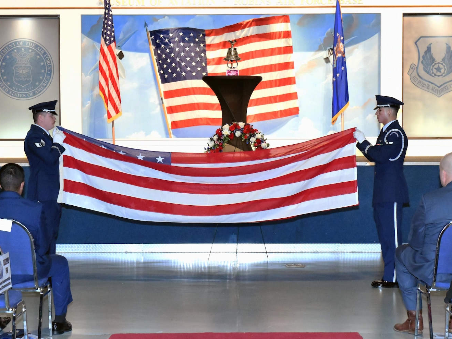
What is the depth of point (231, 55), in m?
8.21
